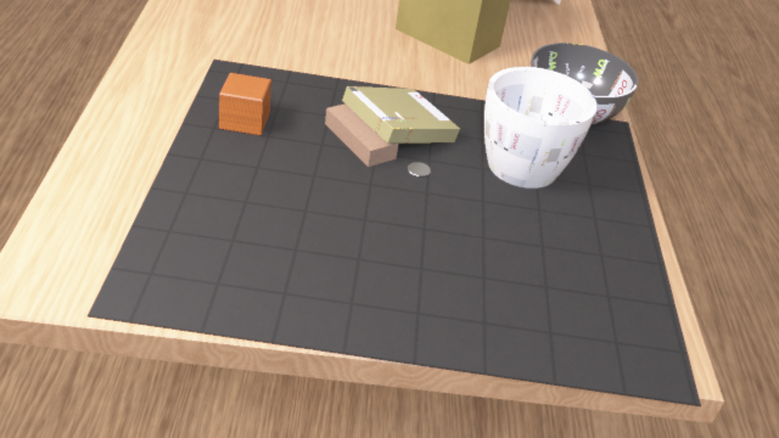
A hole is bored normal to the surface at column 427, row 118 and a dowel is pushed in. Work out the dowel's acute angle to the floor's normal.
15 degrees

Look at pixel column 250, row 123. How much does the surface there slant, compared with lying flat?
90 degrees

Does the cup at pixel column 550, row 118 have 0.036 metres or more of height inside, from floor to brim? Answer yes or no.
yes

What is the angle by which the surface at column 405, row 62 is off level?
0 degrees

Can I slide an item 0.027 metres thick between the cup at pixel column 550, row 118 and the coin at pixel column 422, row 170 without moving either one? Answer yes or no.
yes

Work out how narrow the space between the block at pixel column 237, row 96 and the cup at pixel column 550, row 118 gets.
0.196 metres

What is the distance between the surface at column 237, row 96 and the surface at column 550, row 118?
0.287 metres

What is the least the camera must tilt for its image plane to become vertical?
39 degrees

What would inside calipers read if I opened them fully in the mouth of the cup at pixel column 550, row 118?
0.086 metres

